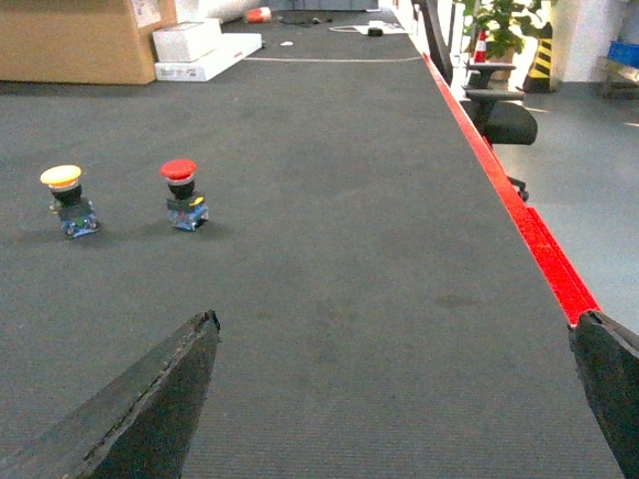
For the fingers to line up with the red edge strip at (576, 300), the hand should shift 8.0 inches right.
The approach depth from the fingertips to the red edge strip at (576, 300) is about 10.3 inches.
